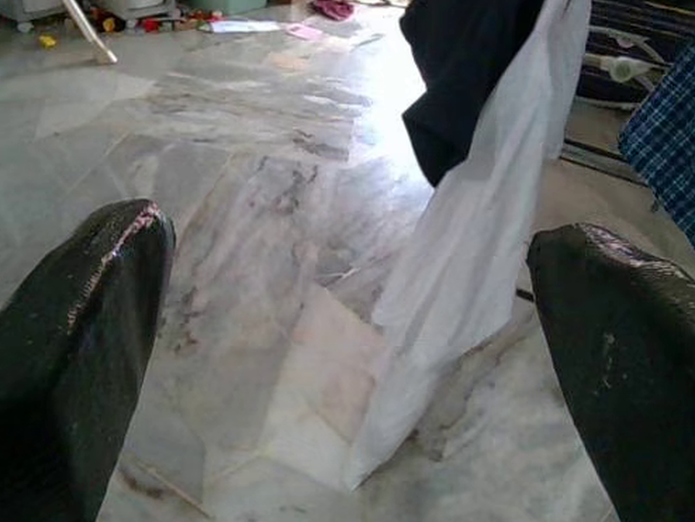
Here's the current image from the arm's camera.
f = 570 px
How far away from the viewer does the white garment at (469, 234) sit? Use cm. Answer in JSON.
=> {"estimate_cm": 53.5}
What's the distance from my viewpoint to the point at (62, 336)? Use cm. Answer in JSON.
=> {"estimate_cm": 6.1}
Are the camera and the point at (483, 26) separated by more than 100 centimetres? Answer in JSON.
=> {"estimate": false}
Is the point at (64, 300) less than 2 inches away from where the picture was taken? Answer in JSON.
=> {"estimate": false}
